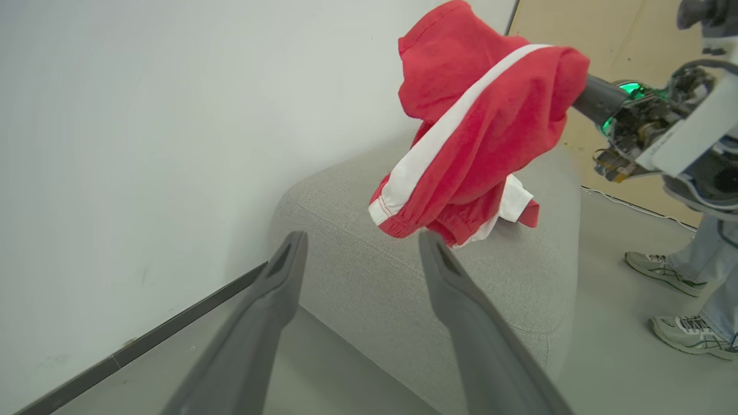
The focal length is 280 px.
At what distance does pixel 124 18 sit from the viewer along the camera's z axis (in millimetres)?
315

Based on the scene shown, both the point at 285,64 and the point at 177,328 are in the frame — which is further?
the point at 177,328

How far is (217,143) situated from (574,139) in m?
1.993

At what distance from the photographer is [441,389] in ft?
1.407

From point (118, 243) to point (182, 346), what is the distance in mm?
290

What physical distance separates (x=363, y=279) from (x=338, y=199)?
6.18 inches

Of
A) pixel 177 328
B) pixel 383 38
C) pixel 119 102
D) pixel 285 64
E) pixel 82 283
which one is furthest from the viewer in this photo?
pixel 383 38

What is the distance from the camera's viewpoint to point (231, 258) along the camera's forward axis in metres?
0.677

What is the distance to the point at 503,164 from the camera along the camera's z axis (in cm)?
18.6

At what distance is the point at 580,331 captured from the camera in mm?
808

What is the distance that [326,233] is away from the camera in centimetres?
48.6

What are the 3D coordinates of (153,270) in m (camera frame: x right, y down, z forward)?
(-0.415, 0.094, 0.516)

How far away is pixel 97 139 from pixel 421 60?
432 millimetres

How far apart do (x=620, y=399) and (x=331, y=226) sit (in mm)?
818

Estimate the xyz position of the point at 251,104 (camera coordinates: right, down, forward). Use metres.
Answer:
(-0.227, -0.220, 0.522)

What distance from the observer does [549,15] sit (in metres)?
1.531

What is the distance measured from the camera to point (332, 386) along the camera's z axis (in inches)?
22.98

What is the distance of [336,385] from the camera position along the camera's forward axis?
585 millimetres

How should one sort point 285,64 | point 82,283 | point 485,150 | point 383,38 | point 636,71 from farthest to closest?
point 636,71
point 383,38
point 285,64
point 82,283
point 485,150

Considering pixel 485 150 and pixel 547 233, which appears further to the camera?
pixel 547 233

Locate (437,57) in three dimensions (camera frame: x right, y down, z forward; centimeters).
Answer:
(4.7, -11.6, 19.7)

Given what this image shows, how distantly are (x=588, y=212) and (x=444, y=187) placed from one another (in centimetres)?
179.9
